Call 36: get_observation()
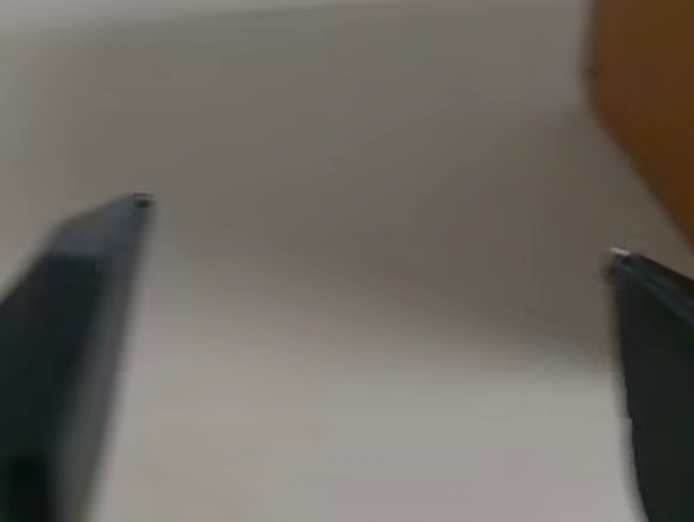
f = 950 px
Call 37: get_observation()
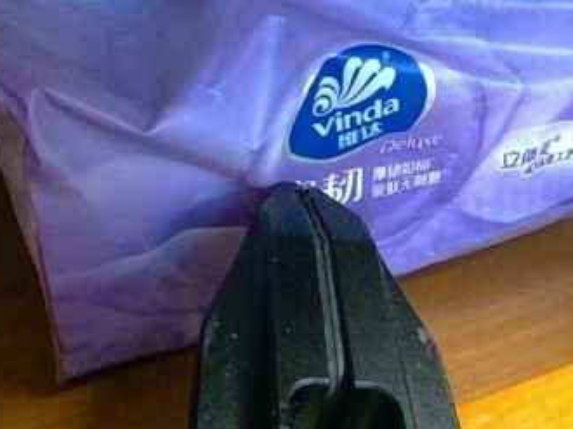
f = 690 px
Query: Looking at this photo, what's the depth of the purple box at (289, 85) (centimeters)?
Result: roughly 10.7 centimeters
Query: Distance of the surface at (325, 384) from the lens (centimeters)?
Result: roughly 7.5 centimeters
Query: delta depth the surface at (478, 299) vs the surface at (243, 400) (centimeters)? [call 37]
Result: roughly 6.4 centimeters
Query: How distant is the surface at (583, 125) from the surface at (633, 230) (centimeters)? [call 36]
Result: roughly 5.5 centimeters
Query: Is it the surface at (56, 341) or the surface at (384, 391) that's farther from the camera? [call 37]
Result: the surface at (56, 341)
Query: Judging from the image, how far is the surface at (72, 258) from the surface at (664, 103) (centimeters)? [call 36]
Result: roughly 20.1 centimeters
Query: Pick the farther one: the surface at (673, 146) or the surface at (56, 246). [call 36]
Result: the surface at (673, 146)
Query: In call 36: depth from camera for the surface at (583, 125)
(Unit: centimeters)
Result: roughly 29.2 centimeters
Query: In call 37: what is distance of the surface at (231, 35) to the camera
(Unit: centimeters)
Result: roughly 10.7 centimeters
